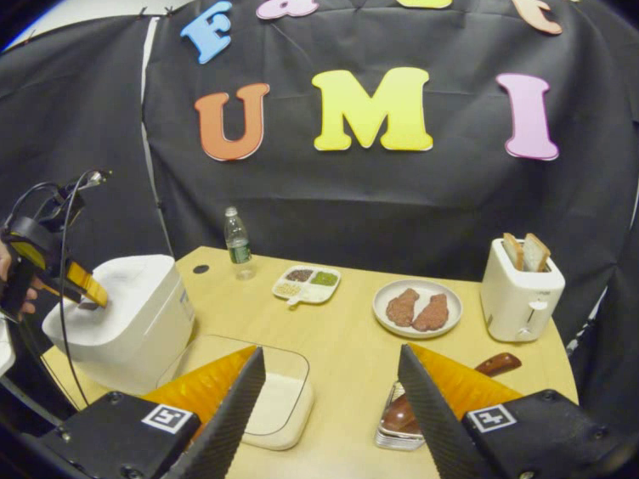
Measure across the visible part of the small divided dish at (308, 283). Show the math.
Real size ~ 17.4 cm
Edges: (274, 285), (336, 285)
Size in the image = 336 - 274 = 62 px
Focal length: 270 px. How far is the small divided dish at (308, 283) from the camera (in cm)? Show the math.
Depth = focal length * real size / size in the image = 270 * 17.4 / 62 = 75.8 cm
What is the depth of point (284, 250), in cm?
100.7
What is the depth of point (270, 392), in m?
0.38
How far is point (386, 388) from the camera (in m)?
0.41
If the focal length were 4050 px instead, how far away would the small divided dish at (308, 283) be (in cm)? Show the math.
Depth = focal length * real size / size in the image = 4050 * 17.4 / 62 = 1136.6 cm
